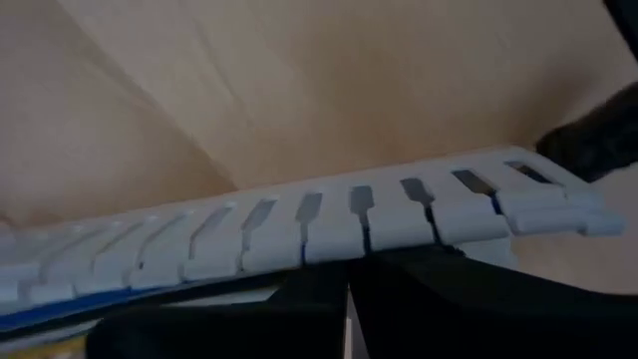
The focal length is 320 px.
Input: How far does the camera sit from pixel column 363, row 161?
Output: 109 mm
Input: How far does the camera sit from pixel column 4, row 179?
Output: 123 mm
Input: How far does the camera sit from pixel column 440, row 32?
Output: 94 mm
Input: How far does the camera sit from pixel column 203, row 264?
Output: 86 mm
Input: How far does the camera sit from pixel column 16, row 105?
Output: 112 mm
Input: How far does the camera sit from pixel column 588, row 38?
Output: 92 mm
